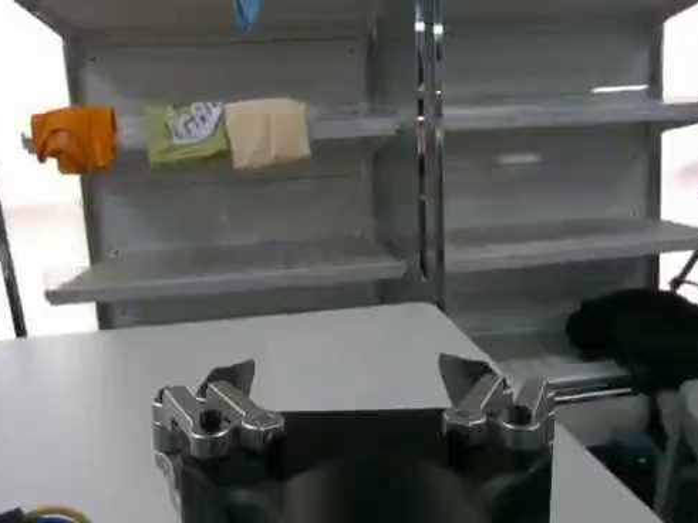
Operator: How far away from the viewer does the point at (10, 267) sit? Measure in centimeters.
Robot: Roughly 102 cm.
Operator: Can you estimate how far the point at (533, 306) is from the point at (660, 76)? Measure in centimeters.
Robot: Roughly 90 cm.
Operator: What's the distance from my viewpoint to the point at (125, 472)? Measure in centimeters.
Robot: Roughly 33 cm.
